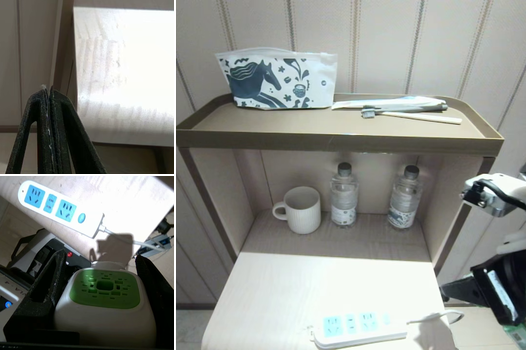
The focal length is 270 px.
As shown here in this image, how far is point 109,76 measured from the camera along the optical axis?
327 mm

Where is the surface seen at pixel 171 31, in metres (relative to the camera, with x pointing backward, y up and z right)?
(-0.403, 0.074, 0.110)

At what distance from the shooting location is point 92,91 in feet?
1.009

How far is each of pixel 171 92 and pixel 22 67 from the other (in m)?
0.462

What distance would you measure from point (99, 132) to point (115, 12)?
189mm

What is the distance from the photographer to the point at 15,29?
2.001ft

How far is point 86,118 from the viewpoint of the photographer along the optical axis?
30.1 cm

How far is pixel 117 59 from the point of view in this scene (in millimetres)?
348

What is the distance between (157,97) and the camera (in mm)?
323

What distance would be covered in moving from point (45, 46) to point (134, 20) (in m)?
0.305

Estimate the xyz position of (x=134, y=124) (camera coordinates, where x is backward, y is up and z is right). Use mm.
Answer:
(-314, -42, 50)

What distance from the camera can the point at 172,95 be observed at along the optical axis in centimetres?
32.9

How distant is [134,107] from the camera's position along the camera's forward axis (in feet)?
1.023

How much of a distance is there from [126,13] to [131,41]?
59mm

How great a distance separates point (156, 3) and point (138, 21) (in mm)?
56

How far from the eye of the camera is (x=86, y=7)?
40.6cm

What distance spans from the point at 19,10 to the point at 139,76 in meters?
0.350

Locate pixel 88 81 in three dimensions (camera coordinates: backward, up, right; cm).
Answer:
(-31.6, 0.6, 0.0)
